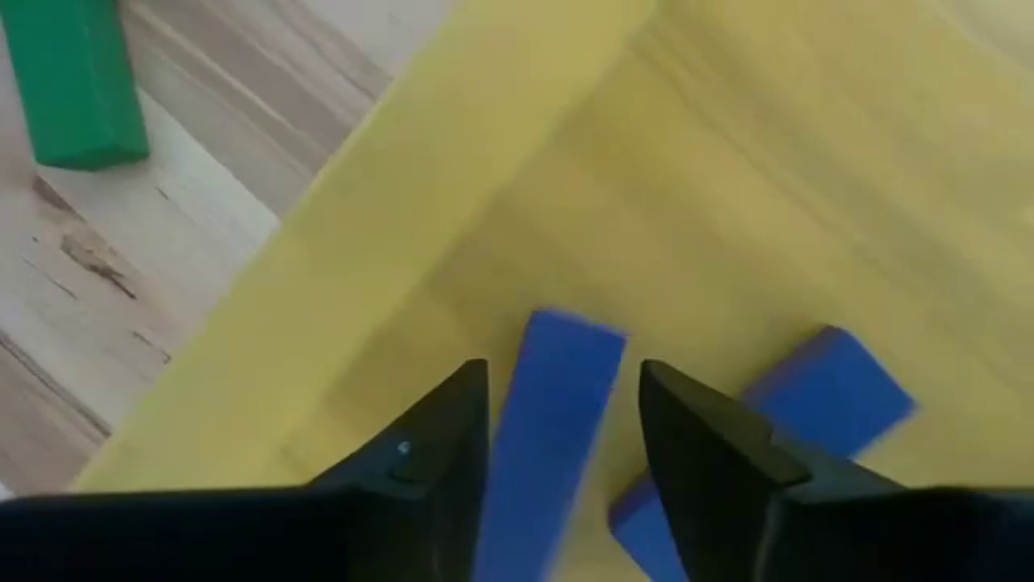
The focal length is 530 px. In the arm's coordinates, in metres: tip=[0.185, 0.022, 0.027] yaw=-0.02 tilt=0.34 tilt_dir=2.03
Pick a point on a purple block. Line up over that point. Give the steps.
Purple block: pixel (550, 437)
Where the gripper would land: (580, 376)
Gap right in the image ≈ -0.007 m
Gap up in the image ≈ -0.014 m
Image right, in the arm's axes = (cos(yaw), sin(yaw)) = (cos(-0.02), sin(-0.02)) = (1.000, -0.020)
Image up, in the arm's axes = (-sin(yaw), cos(yaw)) = (0.020, 1.000)
Move = gap right * image right + gap up * image up = -0.007 * (1.000, -0.020) + (-0.014) * (0.020, 1.000) = (-0.007, -0.014) m
New position = tip + move = (0.185, 0.022) + (-0.007, -0.014) = (0.178, 0.008) m
Length of the move = sqrt((-0.007)^2 + (-0.014)^2) = 0.016 m
Lined up to begin with (within 0.02 m)? 0.016 < 0.02, so yes
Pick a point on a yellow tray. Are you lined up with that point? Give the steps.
Yellow tray: pixel (390, 212)
Where the gripper would land: (580, 376)
Gap right in the image ≈ -0.059 m
Gap up in the image ≈ 0.039 m
Image right, in the arm's axes = (cos(yaw), sin(yaw)) = (cos(-0.02), sin(-0.02)) = (1.000, -0.020)
Image up, in the arm's axes = (-sin(yaw), cos(yaw)) = (0.020, 1.000)
Move = gap right * image right + gap up * image up = -0.059 * (1.000, -0.020) + 0.039 * (0.020, 1.000) = (-0.058, 0.040) m
New position = tip + move = (0.185, 0.022) + (-0.058, 0.040) = (0.127, 0.062) m
Length of the move = sqrt((-0.058)^2 + 0.040^2) = 0.070 m
Lined up (within 0.02 m)? 0.070 >= 0.02, so no
